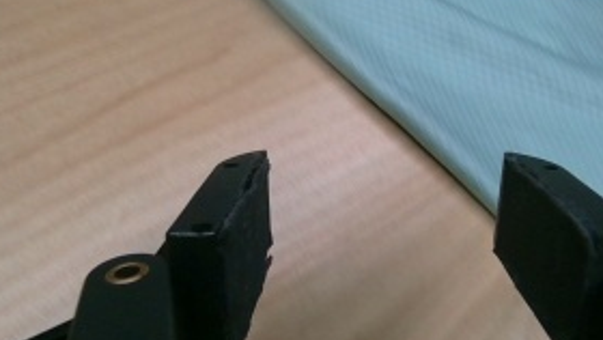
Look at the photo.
Between pixel <95, 63> and pixel <52, 171>, which is nearer the lens?
A) pixel <95, 63>
B) pixel <52, 171>
B)

Does pixel <388, 293> appear deeper in the image than the cloth located at <548, 54>?
A) Yes
B) No
B)

depth of pixel <181, 274>
A) 106 mm
B) 73 mm
C) 50 mm
D) 34 mm
B)

Depth reading at pixel <405, 1>?
A) 254 mm
B) 362 mm
C) 179 mm
C)

Quick one: depth of pixel <220, 89>?
A) 337 mm
B) 153 mm
B)

